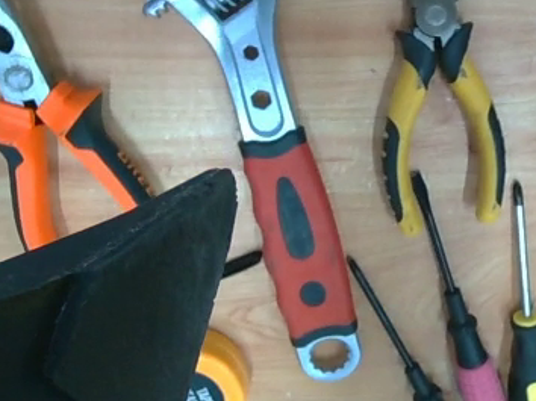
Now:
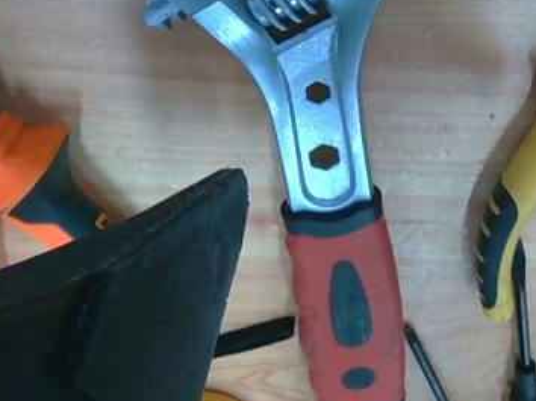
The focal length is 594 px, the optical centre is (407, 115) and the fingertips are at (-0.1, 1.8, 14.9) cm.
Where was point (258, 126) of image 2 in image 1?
[219, 87]
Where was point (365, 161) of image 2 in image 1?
[288, 100]
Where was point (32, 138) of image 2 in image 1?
[81, 93]
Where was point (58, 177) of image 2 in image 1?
[95, 120]
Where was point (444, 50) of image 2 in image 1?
[330, 26]
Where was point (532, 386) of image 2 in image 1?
[459, 308]
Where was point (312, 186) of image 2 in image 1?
[256, 122]
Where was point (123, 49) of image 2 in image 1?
[135, 41]
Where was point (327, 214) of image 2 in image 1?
[268, 142]
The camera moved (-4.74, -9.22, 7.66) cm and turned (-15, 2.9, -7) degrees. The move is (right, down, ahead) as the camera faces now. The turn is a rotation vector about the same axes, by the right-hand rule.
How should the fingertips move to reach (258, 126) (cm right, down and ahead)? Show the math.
Same point in image 1: (219, 87)
Lens distortion: small
With the camera's turn undone = (219, 87) rotated by (15, -2.9, 7) degrees = (189, -103)
Shift in y = -103 - 126 = -229 px
Pixels from centre = -103 - 115 = -218 px
Depth = (focal length * move down - pixels from centre * move ahead) / shift = (594 * (-9.22) - (-218) * 7.66) / (-229) = (-5476.68 - (-1669.88)) / (-229) = -3806.8 / (-229) = 16.6 cm
Right of the camera = (x - centre x) * depth / focal length = (258 - 407) * 16.6 / 594 = -4.2 cm
Down from the camera = (y - centre y) * depth / focal length = (126 - 115) * 16.6 / 594 = 0.3 cm
Offset = (right, down, depth) - fingertips = (-4.2, 0.3, 16.6) - (-0.1, 1.8, 14.9) = (-4.1, -1.5, 1.7) cm
Is that point where the fingertips would close? no
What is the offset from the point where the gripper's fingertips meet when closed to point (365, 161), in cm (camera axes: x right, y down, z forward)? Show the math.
Same point in image 1: (288, 100)
Lens distortion: small
With the camera's turn undone = (288, 100) rotated by (15, -2.9, 7) degrees = (263, -79)
Shift in y = -79 - 161 = -240 px
Pixels from centre = -79 - 115 = -194 px
Depth = (focal length * move down - pixels from centre * move ahead) / shift = (594 * (-9.22) - (-194) * 7.66) / (-240) = (-5476.68 - (-1486.04)) / (-240) = -3990.64 / (-240) = 16.6 cm
Right of the camera = (x - centre x) * depth / focal length = (365 - 407) * 16.6 / 594 = -1.2 cm
Down from the camera = (y - centre y) * depth / focal length = (161 - 115) * 16.6 / 594 = 1.3 cm
Offset = (right, down, depth) - fingertips = (-1.2, 1.3, 16.6) - (-0.1, 1.8, 14.9) = (-1.1, -0.5, 1.7) cm
Is that point where the fingertips would close? maybe
